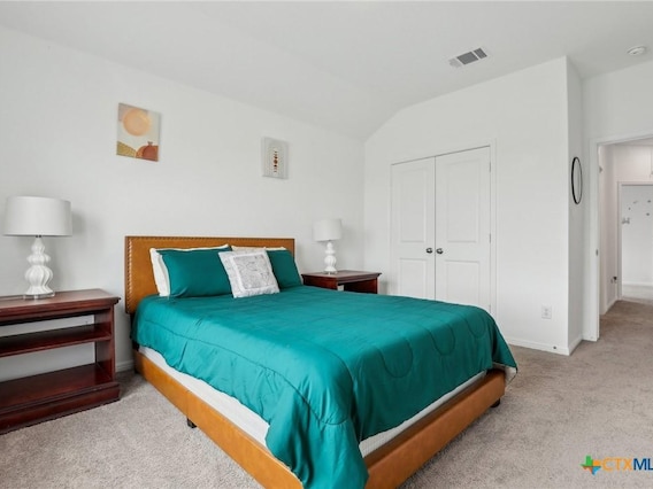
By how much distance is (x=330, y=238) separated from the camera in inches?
162

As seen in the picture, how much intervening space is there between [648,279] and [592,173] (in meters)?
5.76

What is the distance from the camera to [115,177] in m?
2.78

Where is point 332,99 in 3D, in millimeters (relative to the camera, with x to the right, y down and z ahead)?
(64, -1633, 4005)

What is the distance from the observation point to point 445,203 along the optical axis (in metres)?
4.22

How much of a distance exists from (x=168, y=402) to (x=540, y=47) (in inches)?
162

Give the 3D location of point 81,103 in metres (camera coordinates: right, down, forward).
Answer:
(-1.86, -1.06, 2.61)

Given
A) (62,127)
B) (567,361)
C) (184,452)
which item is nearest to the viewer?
(184,452)

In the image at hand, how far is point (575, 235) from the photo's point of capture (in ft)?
11.8

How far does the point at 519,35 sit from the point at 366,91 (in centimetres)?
153

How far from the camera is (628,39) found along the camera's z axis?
310 cm

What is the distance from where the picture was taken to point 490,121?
3.83 meters

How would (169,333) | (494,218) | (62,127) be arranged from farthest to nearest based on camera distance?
1. (494,218)
2. (62,127)
3. (169,333)

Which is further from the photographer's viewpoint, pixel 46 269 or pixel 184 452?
pixel 46 269

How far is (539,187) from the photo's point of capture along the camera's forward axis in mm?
3541

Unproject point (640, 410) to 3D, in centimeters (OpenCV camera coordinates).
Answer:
(191, 101, 225)

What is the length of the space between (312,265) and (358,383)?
10.1ft

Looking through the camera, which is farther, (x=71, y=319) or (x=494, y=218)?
(x=494, y=218)

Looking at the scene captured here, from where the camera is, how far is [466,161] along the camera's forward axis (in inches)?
159

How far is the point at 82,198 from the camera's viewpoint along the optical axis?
103 inches

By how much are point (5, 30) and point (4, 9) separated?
0.54 feet

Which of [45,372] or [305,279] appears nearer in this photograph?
[45,372]

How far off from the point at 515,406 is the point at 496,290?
1.72m
